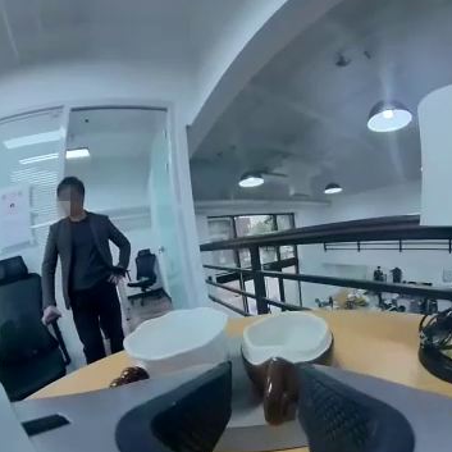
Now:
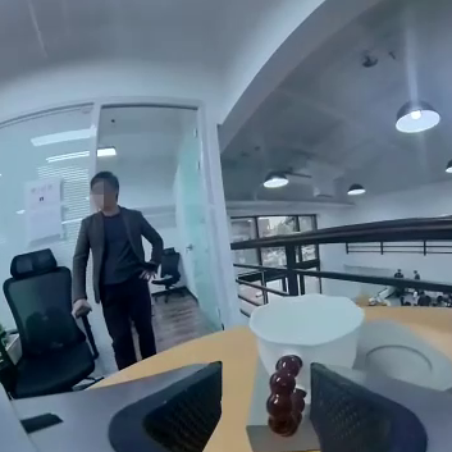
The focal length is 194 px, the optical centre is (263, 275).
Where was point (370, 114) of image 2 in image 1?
[345, 114]
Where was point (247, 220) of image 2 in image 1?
[226, 220]
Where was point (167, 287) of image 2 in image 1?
[143, 289]
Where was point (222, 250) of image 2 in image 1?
[191, 253]
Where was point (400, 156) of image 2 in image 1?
[375, 155]
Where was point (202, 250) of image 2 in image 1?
[173, 252]
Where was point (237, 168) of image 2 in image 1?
[212, 167]
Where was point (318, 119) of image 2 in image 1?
[293, 119]
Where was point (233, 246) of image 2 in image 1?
[206, 247]
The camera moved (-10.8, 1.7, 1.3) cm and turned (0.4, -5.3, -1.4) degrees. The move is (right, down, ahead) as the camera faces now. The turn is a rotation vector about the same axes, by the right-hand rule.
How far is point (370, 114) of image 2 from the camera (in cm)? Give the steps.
Same point in image 1: (345, 114)
Lens distortion: too large to triangulate
Depth by eye ≈ 269.9 cm
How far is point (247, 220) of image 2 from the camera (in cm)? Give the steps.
Same point in image 1: (226, 220)
Lens distortion: small
With the camera's turn undone = (226, 220) rotated by (-0.4, 5.3, 1.4) degrees = (246, 222)
Disparity in y = 222 - 220 = 2 px, too small to triangulate
Depth by eye ≈ 535.1 cm
